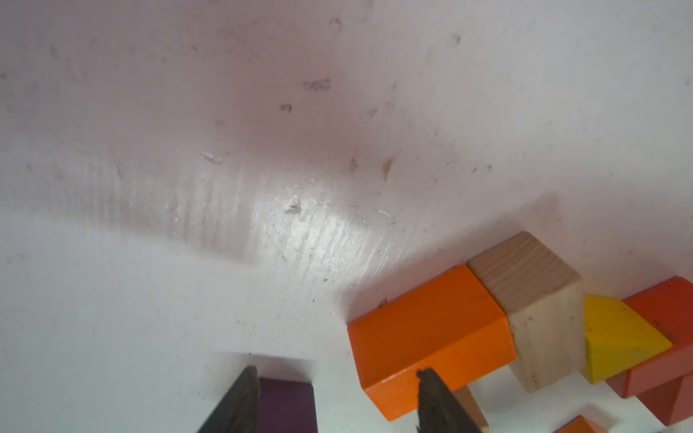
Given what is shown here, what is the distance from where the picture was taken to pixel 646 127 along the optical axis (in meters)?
0.123

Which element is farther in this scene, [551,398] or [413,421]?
[551,398]

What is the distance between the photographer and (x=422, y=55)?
0.304 ft

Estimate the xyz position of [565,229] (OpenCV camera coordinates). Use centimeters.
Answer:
(9.7, 0.5, 14.1)

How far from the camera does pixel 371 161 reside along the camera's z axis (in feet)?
0.347

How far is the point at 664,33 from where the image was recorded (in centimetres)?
10.5

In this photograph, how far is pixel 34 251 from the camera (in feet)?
0.314

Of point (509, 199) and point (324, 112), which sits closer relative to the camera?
point (324, 112)

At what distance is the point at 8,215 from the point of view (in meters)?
0.089

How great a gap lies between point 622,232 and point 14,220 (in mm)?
238

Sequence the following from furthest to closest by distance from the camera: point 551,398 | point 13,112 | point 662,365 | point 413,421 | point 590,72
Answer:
point 551,398
point 413,421
point 662,365
point 590,72
point 13,112

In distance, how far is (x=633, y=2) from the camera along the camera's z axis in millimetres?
98

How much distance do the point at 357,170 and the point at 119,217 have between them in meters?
0.079

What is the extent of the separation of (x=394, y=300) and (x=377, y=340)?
0.018 metres

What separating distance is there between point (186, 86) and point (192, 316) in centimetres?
8.3

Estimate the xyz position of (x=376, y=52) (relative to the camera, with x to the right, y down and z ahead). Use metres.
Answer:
(0.009, -0.045, 0.089)

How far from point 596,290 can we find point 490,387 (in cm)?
8.0

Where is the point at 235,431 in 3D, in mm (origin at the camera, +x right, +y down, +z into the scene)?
(-26, 47, 72)

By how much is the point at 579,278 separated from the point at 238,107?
127 millimetres

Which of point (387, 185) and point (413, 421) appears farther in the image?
point (413, 421)

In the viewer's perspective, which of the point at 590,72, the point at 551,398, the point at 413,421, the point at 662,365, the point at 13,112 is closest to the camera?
the point at 13,112

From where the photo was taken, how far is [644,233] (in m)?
0.154

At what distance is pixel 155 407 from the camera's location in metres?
0.142
